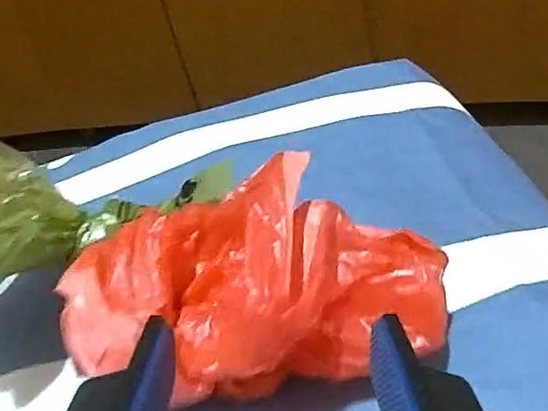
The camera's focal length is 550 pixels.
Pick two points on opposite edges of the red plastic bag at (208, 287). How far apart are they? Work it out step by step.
Real span: about 11.9 cm
Edges: (62, 318), (429, 242)
Span in the image = sqrt((429 - 62)^2 + (318 - 242)^2) = 375 px
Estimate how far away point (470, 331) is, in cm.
18.4
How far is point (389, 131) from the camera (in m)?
0.281
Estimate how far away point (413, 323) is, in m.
0.156
